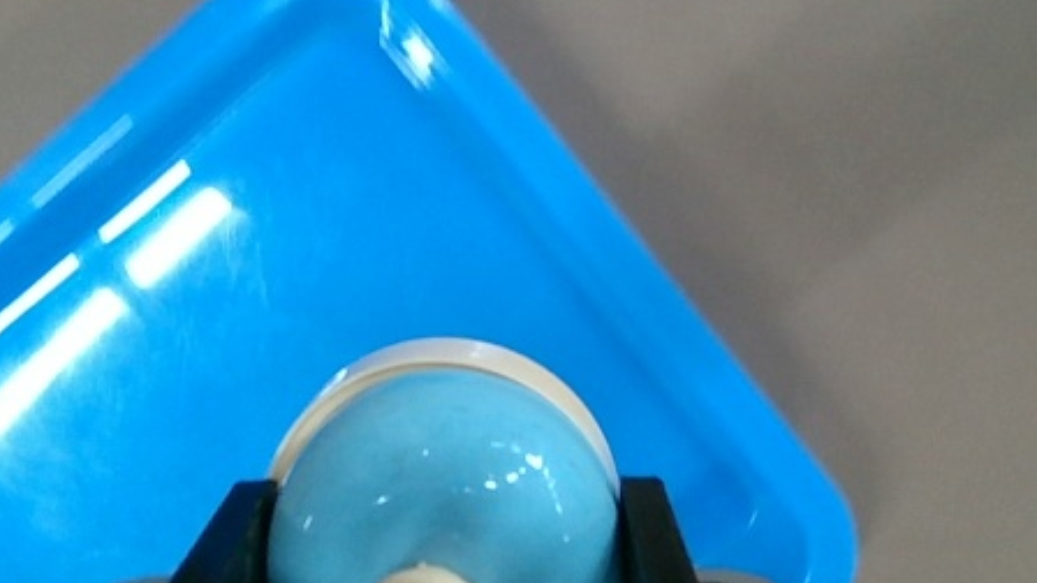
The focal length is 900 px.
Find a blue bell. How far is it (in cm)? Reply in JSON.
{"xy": [434, 556], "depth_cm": 12.8}
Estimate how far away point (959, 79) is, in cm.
27.6
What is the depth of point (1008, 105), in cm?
27.6
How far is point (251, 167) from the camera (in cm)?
28.9
